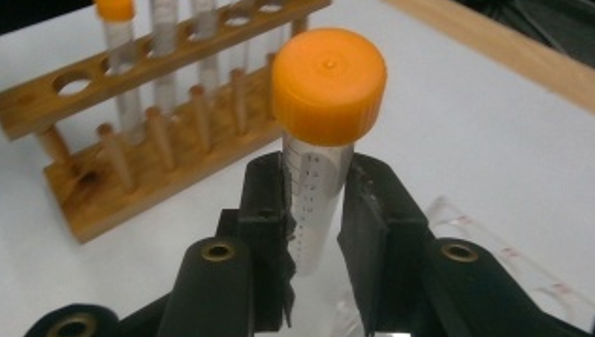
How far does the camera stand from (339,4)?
0.462 m

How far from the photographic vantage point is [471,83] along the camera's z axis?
0.384 meters

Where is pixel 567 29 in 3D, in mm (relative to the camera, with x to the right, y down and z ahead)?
(1014, -525, 1588)

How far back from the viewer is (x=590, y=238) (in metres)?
0.285

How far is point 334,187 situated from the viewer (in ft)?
0.286

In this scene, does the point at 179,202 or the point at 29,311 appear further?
the point at 179,202

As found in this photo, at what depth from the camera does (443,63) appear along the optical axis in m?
0.401

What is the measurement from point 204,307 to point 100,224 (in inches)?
9.29

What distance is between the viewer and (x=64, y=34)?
0.408 meters

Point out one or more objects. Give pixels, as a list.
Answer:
- transparent plastic rack (486, 243)
- clear orange-capped plastic tube (315, 159)

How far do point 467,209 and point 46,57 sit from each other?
0.402m

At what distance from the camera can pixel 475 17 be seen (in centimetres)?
49.0

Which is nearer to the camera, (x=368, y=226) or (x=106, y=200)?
(x=368, y=226)

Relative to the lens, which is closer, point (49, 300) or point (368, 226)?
point (368, 226)

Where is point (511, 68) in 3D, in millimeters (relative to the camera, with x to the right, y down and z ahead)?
(219, -103, 432)

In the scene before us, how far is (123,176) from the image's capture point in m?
0.259

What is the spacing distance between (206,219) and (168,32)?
12.5cm

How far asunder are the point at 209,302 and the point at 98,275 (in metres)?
0.229
